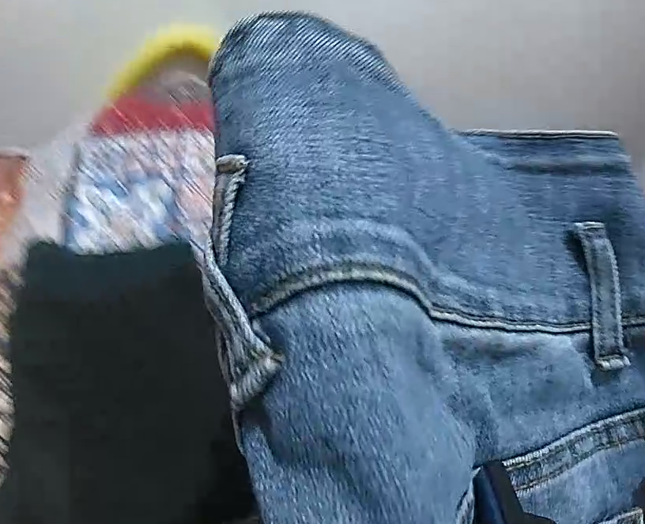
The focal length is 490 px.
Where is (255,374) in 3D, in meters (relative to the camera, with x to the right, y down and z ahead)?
(-0.012, 0.020, 0.085)

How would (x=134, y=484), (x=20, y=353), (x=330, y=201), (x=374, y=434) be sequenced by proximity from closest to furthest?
(x=374, y=434) → (x=330, y=201) → (x=134, y=484) → (x=20, y=353)

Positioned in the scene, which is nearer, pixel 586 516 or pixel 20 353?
pixel 586 516

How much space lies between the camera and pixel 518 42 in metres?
1.475

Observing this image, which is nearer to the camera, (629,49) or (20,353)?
(20,353)

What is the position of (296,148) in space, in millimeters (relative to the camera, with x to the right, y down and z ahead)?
(-6, -25, 105)

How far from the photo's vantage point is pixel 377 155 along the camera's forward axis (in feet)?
0.368

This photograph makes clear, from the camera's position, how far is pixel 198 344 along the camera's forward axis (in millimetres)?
361

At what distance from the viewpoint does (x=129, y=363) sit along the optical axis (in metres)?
0.353

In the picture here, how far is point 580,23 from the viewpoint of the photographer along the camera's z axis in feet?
4.752

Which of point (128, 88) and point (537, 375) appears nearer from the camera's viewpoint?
point (537, 375)

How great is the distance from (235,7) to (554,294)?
1.335 m

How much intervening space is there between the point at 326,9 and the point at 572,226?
1345 millimetres

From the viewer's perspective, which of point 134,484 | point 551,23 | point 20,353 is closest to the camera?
point 134,484

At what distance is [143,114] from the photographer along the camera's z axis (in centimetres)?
60.1

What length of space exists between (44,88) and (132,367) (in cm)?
120.0

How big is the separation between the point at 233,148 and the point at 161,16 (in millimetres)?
1317

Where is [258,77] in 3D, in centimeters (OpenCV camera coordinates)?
(-1.7, -4.7, 11.6)

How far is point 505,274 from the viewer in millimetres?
131

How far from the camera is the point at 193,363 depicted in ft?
1.127

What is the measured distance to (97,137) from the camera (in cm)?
56.8

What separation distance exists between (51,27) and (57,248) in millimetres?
1018

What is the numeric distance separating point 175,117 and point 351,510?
61.3cm
